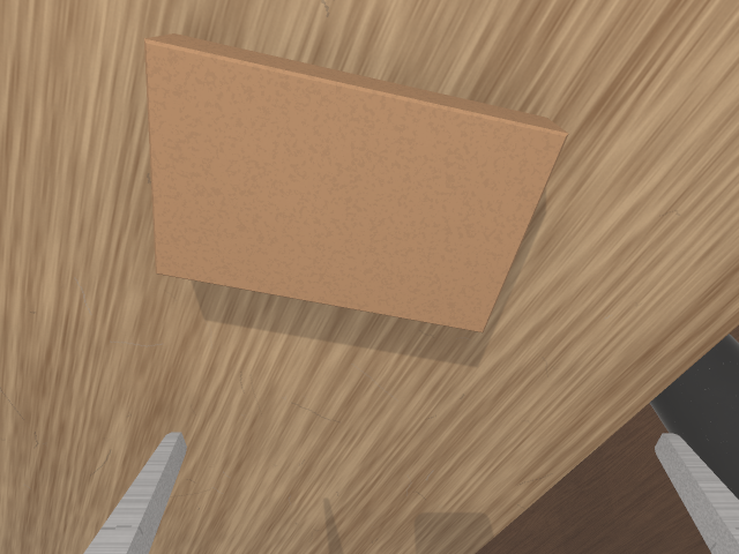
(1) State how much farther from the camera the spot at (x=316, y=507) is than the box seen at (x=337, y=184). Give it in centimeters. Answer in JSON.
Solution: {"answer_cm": 11.8}
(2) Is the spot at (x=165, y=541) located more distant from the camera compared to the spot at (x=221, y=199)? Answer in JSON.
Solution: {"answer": true}
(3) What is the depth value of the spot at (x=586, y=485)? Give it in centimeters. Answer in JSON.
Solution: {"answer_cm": 147.2}
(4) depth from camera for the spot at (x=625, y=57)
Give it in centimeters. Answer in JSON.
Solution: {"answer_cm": 12.9}
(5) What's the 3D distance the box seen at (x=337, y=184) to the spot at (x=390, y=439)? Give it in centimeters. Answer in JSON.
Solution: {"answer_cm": 13.7}
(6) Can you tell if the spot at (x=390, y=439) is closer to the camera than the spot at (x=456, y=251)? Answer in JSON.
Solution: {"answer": false}
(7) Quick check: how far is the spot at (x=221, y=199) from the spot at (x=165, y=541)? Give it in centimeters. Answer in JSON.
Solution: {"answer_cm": 23.9}
